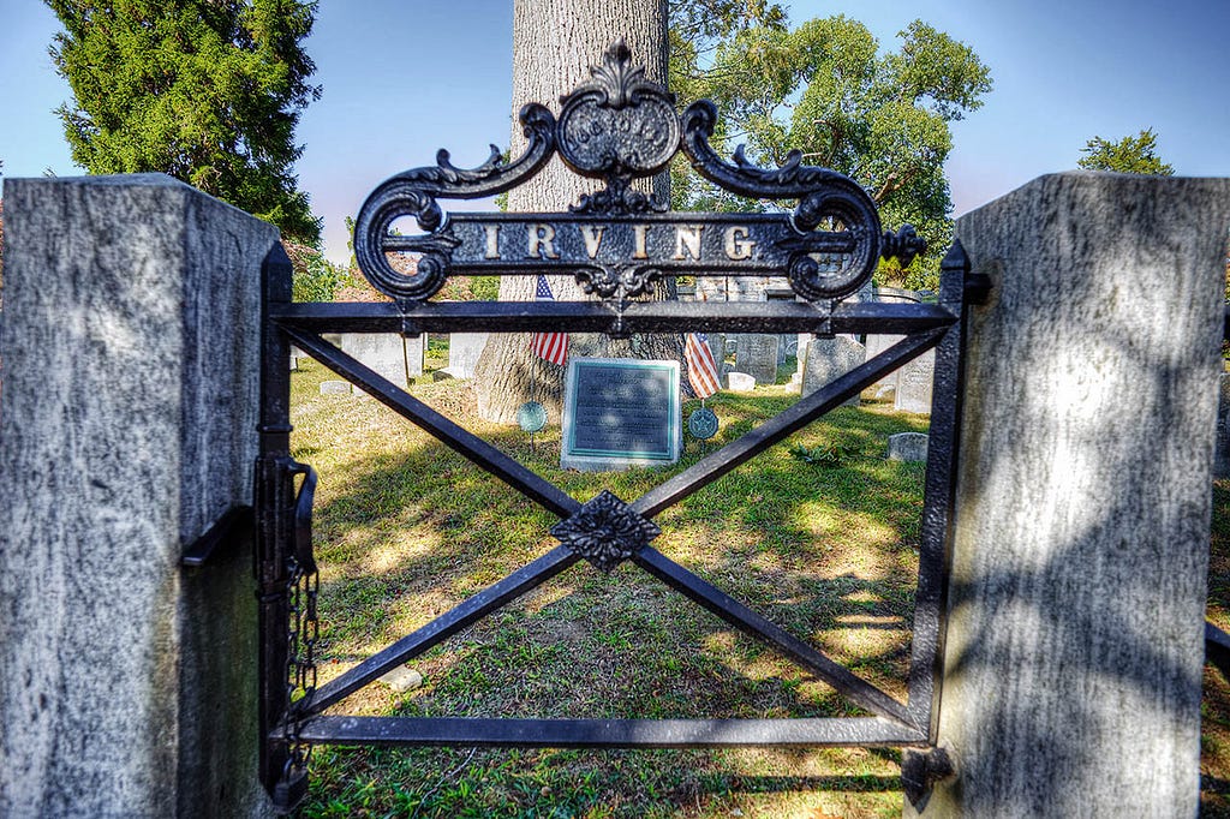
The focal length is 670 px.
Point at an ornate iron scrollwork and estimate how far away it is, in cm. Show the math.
Location: (625, 213)
Edges: (364, 203), (920, 243)
Apparent span = √((920 − 364)² + (243 − 203)²) = 557 px
Actual span ≈ 73.7 cm
Depth = focal length × actual span ÷ apparent span = 670 × 73.7 ÷ 557 = 88.7 cm
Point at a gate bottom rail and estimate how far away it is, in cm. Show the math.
Location: (614, 730)
Edges: (274, 735), (924, 735)
Apparent span = 924 − 274 = 650 px
Actual span ≈ 91.6 cm
Depth = focal length × actual span ÷ apparent span = 670 × 91.6 ÷ 650 = 94.4 cm
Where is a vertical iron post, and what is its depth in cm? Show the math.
Location: (273, 513)
Edges: (273, 789), (276, 247)
Apparent span = √((276 − 273)² + (789 − 247)²) = 542 px
Actual span ≈ 71.8 cm
Depth = focal length × actual span ÷ apparent span = 670 × 71.8 ÷ 542 = 88.8 cm
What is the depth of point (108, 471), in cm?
77.5
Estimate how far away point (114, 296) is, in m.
0.771
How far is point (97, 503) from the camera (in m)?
0.776
